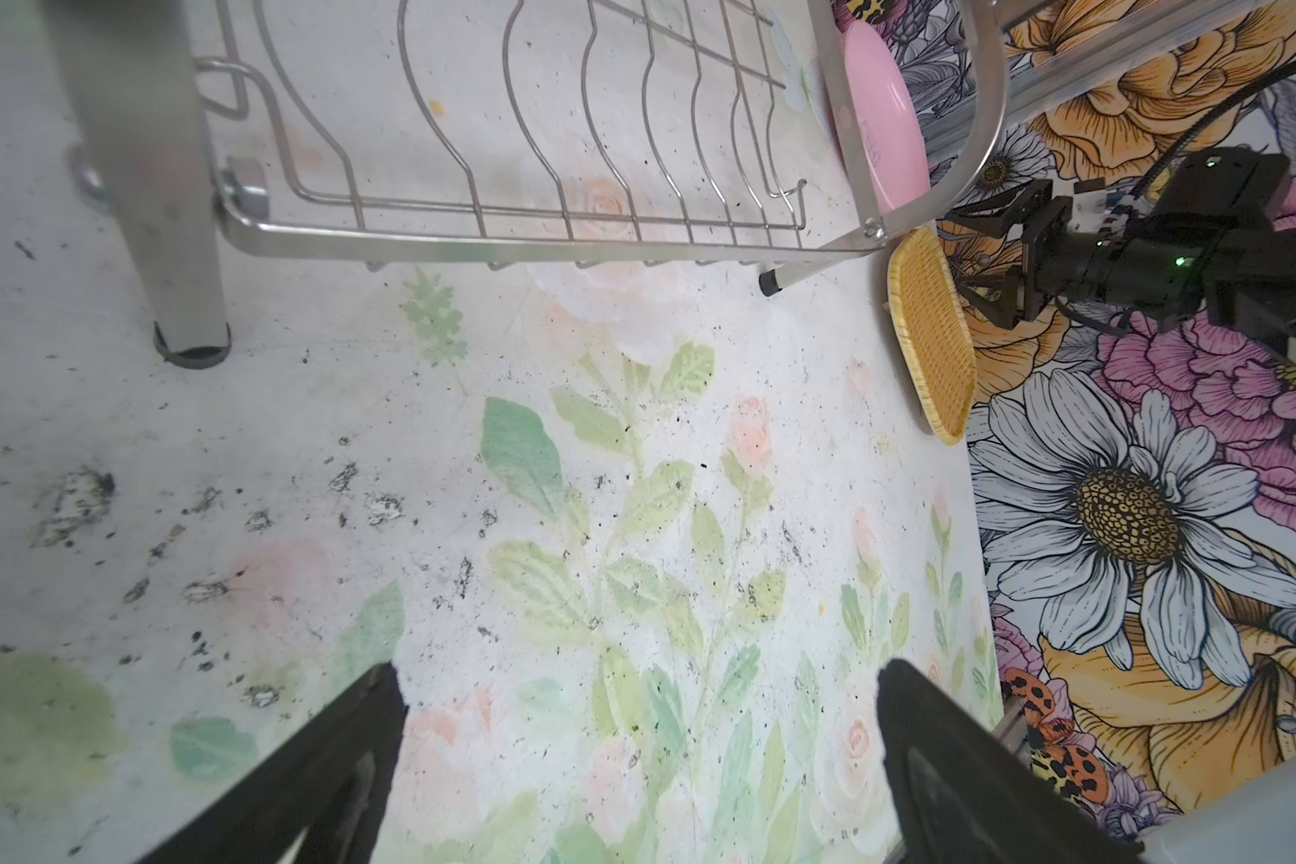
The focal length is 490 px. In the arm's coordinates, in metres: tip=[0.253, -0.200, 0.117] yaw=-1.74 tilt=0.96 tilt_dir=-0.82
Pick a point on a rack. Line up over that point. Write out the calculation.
Rack: at (456, 214)
Where the gripper would land: (440, 629)
Gap right in the picture ≈ -0.009 m (as if seen from straight overhead; perspective puts the point's pixel right of the landing spot)
Gap up in the picture ≈ 0.150 m
Picture right, in the arm's axes = (cos(yaw), sin(yaw)) = (cos(-1.74), sin(-1.74)) = (-0.168, -0.986)
Picture up, in the arm's axes = (-sin(yaw), cos(yaw)) = (0.986, -0.168)
Move = gap right × picture right + gap up × picture up = -0.009 × (-0.168, -0.986) + 0.150 × (0.986, -0.168) = (0.149, -0.016) m
New position = tip + move = (0.253, -0.200) + (0.149, -0.016) = (0.402, -0.216) m
Distance to move = √(0.149² + (-0.016)²) = 0.150 m
Lined up before the move (within 0.02 m)? 0.150 ≥ 0.02, so no
